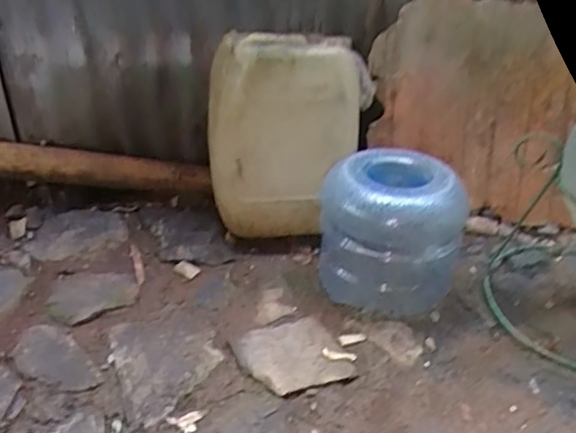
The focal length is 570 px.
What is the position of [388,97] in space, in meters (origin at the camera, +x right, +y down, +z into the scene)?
(0.215, -0.254, 1.213)

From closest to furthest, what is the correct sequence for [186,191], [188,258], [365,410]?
[365,410] → [188,258] → [186,191]

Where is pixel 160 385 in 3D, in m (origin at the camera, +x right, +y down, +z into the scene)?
(-0.196, 0.261, 0.873)

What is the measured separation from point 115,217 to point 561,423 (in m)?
0.902

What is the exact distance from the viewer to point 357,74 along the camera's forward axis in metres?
1.078

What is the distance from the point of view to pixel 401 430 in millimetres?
870

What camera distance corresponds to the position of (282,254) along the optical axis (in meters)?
1.176

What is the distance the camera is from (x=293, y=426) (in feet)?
2.814

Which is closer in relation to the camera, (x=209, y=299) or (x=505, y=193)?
(x=209, y=299)

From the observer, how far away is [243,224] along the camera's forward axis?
1.152 metres

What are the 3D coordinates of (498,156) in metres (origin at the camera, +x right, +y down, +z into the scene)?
(0.476, -0.136, 1.278)

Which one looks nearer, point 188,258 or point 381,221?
point 381,221

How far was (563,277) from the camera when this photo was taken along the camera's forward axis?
1152 millimetres

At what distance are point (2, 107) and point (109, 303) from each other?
0.400 meters

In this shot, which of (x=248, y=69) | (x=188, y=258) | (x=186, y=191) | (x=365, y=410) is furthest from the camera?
(x=186, y=191)

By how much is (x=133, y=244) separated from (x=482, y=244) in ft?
2.425

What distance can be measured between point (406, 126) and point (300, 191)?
298mm

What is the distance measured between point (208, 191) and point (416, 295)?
508 millimetres

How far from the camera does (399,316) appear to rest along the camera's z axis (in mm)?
1017

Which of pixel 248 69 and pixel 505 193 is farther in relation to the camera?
pixel 505 193

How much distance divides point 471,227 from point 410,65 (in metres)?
0.387

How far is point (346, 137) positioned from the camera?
113.6 centimetres

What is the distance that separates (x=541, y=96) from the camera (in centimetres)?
123.2
